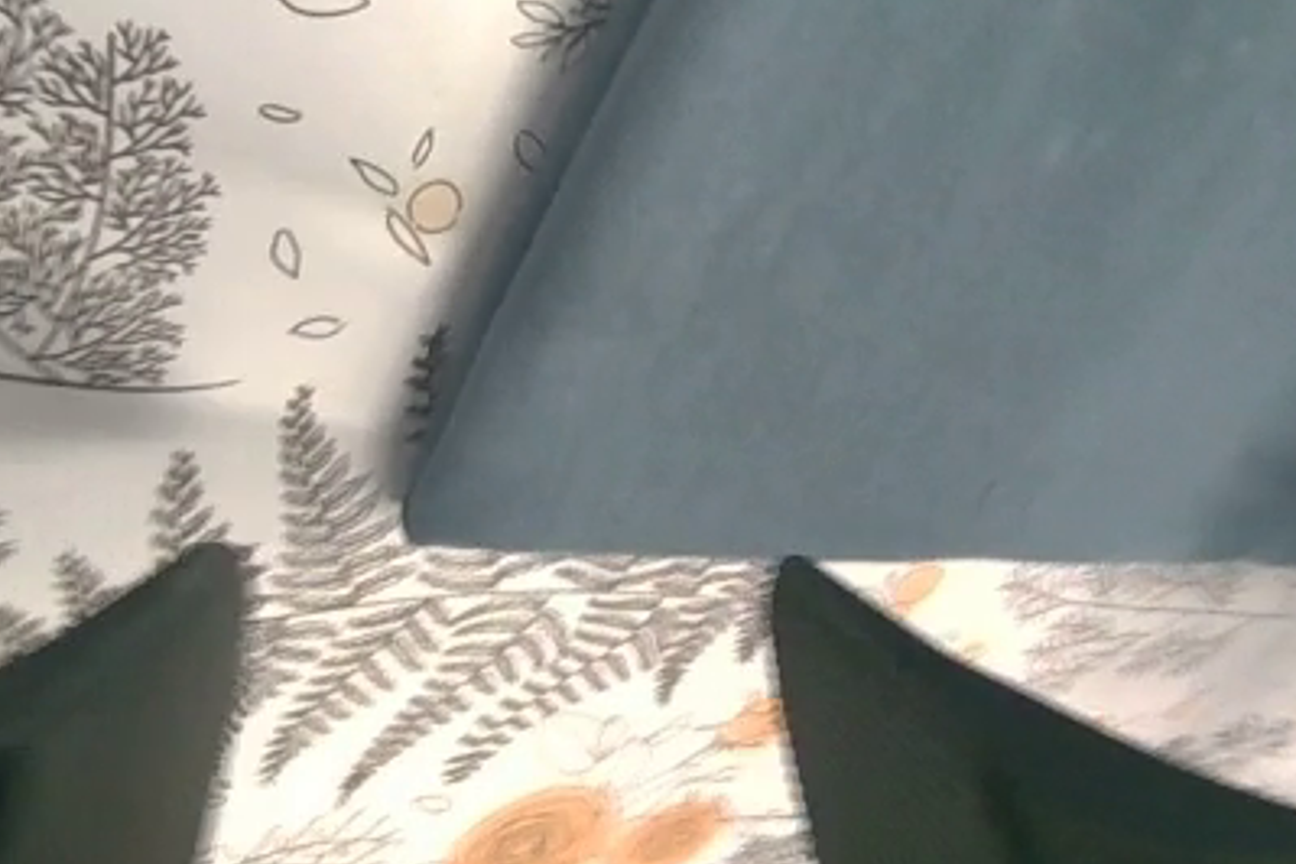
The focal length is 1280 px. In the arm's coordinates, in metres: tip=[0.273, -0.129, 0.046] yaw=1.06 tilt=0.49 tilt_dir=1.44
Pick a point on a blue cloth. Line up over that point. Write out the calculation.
Blue cloth: at (1070, 170)
Going straight down, the gripper lands at: (379, 400)
Gap right in the picture ≈ 0.102 m
Gap up in the picture ≈ 0.020 m
Picture right, in the arm's axes = (cos(yaw), sin(yaw)) = (cos(1.06), sin(1.06)) = (0.489, 0.872)
Picture up, in the arm's axes = (-sin(yaw), cos(yaw)) = (-0.872, 0.489)
Move = gap right * picture right + gap up * picture up = 0.102 * (0.489, 0.872) + 0.020 * (-0.872, 0.489) = (0.032, 0.099) m
New position = tip + move = (0.273, -0.129) + (0.032, 0.099) = (0.305, -0.030) m
Length of the move = sqrt(0.032^2 + 0.099^2) = 0.104 m
Already lined up (within 0.02 m)? 0.104 >= 0.02, so no
